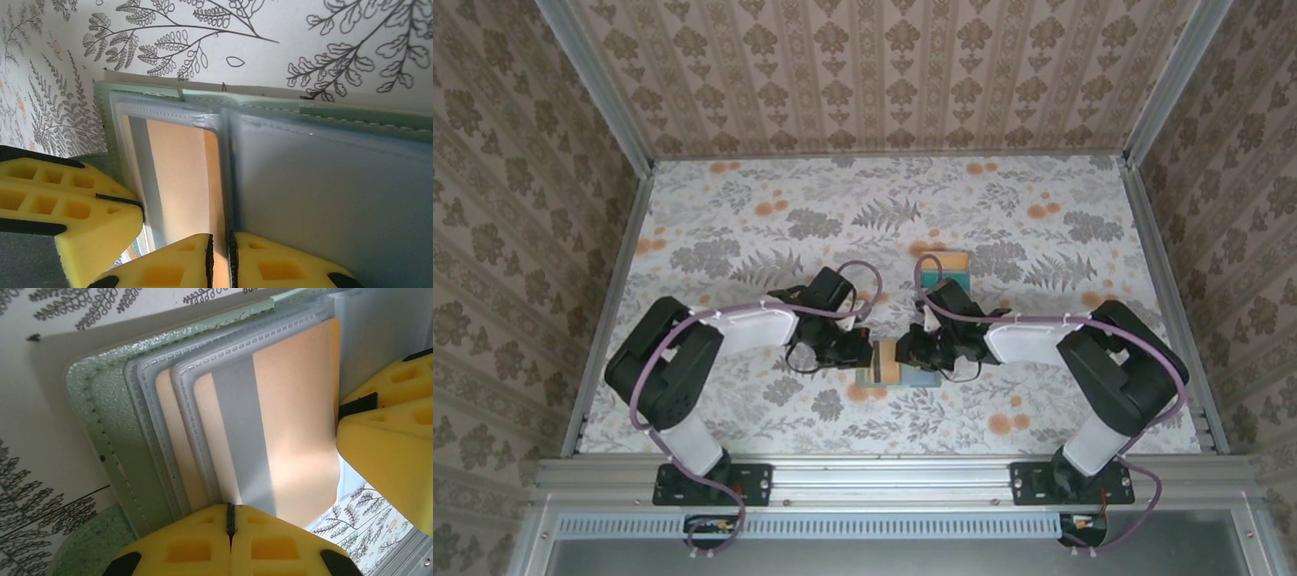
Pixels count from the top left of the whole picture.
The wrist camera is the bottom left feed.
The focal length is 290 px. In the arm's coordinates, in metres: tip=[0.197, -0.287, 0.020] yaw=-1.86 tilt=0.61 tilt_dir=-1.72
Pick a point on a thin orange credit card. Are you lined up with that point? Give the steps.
Thin orange credit card: at (295, 429)
Going straight down, the gripper lands at: (215, 505)
Error right in the image ≈ 0.028 m
Error up in the image ≈ 0.025 m
Image right, in the arm's axes = (cos(yaw), sin(yaw)) = (cos(-1.86), sin(-1.86)) = (-0.285, -0.958)
Image up, in the arm's axes = (-sin(yaw), cos(yaw)) = (0.958, -0.285)
Move = error right × image right + error up × image up = 0.028 × (-0.285, -0.958) + 0.025 × (0.958, -0.285) = (0.016, -0.034) m
New position = tip + move = (0.197, -0.287) + (0.016, -0.034) = (0.213, -0.321) m
Length of the move = √(0.016² + (-0.034)²) = 0.038 m
Lined up (within 0.02 m)? 0.038 ≥ 0.02, so no
